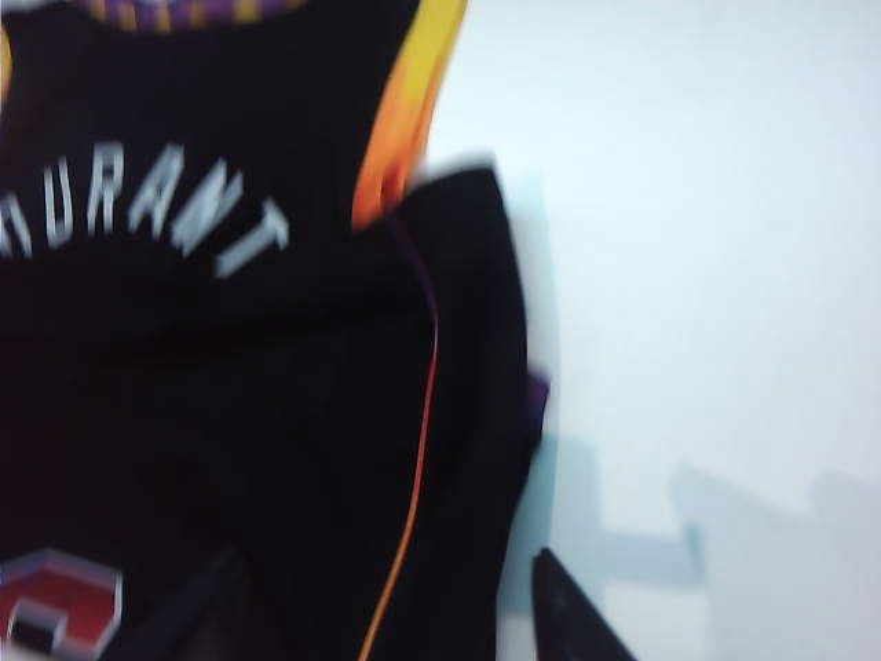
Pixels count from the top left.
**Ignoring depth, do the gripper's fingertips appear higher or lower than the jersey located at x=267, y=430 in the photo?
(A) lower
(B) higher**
A

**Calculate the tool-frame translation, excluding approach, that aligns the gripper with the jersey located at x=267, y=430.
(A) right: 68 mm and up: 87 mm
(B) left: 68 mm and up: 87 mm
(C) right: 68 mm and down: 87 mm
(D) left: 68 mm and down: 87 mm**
D

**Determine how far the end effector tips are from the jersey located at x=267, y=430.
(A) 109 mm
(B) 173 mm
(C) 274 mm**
B

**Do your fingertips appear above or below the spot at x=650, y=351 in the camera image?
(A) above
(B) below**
B

